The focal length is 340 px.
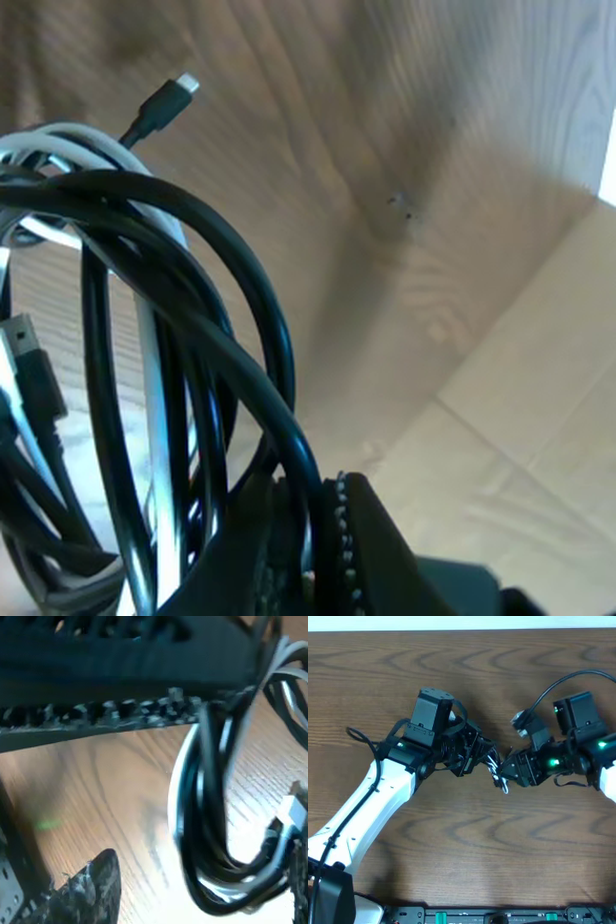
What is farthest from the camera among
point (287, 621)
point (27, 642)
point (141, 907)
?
point (141, 907)

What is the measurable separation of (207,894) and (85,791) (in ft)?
0.934

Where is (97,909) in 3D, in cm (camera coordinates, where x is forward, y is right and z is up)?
(8.4, -1.3, -3.3)

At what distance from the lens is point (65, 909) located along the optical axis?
0.068 m

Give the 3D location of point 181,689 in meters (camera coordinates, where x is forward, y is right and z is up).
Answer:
(0.071, 0.006, 0.017)

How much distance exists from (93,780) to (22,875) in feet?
0.460

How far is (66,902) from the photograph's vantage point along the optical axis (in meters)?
0.069

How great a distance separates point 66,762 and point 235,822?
8.66 inches

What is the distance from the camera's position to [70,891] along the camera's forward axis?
73mm

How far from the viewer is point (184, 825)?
0.093 m

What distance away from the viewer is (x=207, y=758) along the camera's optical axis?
81 millimetres

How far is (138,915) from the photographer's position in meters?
0.314

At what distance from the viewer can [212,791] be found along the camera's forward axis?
0.281 feet

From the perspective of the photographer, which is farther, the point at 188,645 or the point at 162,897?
the point at 162,897

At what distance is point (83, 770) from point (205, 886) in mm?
293

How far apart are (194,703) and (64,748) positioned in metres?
0.347

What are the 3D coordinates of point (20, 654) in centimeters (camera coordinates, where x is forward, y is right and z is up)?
(5.9, -2.2, 1.9)

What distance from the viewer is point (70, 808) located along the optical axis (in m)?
0.388

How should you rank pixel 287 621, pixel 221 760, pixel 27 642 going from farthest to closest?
pixel 287 621, pixel 221 760, pixel 27 642

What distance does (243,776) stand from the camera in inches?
9.96

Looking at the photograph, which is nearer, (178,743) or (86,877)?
(86,877)

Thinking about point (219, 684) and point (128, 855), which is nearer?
point (219, 684)

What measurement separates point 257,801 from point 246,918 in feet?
0.279
